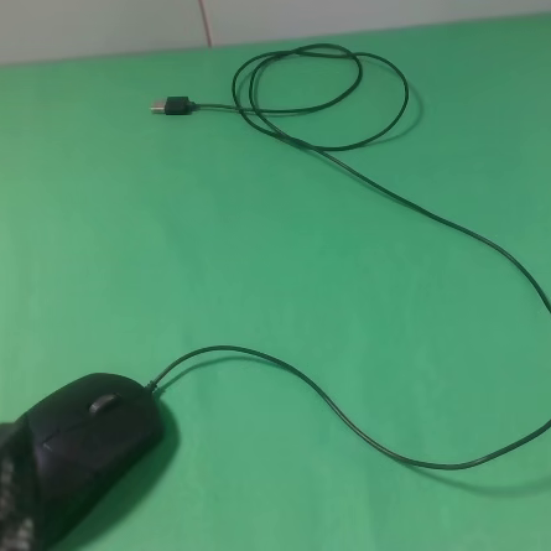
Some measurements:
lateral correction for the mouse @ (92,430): left
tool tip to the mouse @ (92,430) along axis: 0.222 meters
